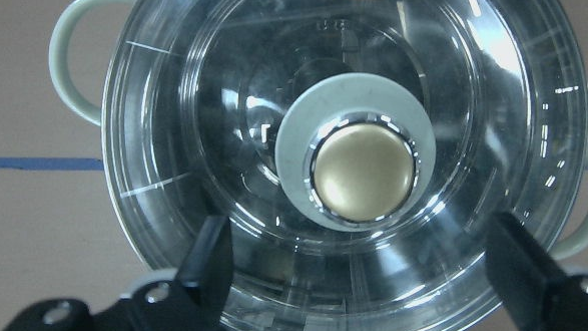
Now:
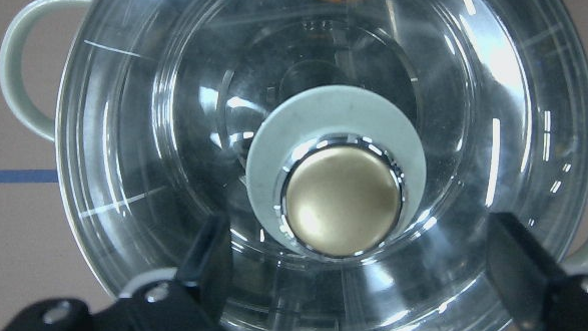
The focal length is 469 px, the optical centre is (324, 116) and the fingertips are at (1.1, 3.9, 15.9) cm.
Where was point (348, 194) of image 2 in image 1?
[369, 166]
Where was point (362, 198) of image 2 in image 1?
[381, 169]
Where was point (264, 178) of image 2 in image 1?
[293, 155]
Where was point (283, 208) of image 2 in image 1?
[312, 180]
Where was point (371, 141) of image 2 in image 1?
[389, 120]
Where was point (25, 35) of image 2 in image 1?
[71, 29]
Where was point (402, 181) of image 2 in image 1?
[416, 155]
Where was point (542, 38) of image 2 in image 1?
[542, 40]
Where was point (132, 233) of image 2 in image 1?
[165, 211]
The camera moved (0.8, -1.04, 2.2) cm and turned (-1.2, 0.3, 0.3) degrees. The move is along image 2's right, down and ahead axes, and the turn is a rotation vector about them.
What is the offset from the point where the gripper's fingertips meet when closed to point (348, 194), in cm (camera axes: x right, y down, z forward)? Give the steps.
Same point in image 1: (369, 166)
Lens distortion: small
With the camera's turn undone = (369, 166) rotated by (1.2, -0.3, -0.3) degrees = (367, 156)
Disparity in y = 156 - 194 = -38 px
Pixels from centre = 156 - 116 = 40 px
Depth = (focal length × move down - pixels from centre × move ahead) / disparity = (469 × (-1.04) - 40 × 2.2) / (-38) = (-487.76 - 88) / (-38) = -575.76 / (-38) = 15.2 cm
Right of the camera = (x - centre x) × depth / focal length = (348 - 324) × 15.2 / 469 = 0.8 cm
Down from the camera = (y - centre y) × depth / focal length = (194 - 116) × 15.2 / 469 = 2.5 cm
From the fingertips = (right, down, depth) - fingertips = (0.8, 2.5, 15.2) - (1.1, 3.9, 15.9) = (-0.3, -1.4, -0.7) cm
Between the fingers? maybe
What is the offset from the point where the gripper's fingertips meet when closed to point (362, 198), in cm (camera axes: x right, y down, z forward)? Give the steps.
Same point in image 1: (381, 169)
Lens distortion: small
With the camera's turn undone = (381, 169) rotated by (1.2, -0.3, -0.3) degrees = (379, 159)
Disparity in y = 159 - 198 = -39 px
Pixels from centre = 159 - 116 = 43 px
Depth = (focal length × move down - pixels from centre × move ahead) / disparity = (469 × (-1.04) - 43 × 2.2) / (-39) = (-487.76 - 94.6) / (-39) = -582.36 / (-39) = 14.9 cm
Right of the camera = (x - centre x) × depth / focal length = (362 - 324) × 14.9 / 469 = 1.2 cm
Down from the camera = (y - centre y) × depth / focal length = (198 - 116) × 14.9 / 469 = 2.6 cm
From the fingertips = (right, down, depth) - fingertips = (1.2, 2.6, 14.9) - (1.1, 3.9, 15.9) = (0.1, -1.3, -1.0) cm
Between the fingers? maybe
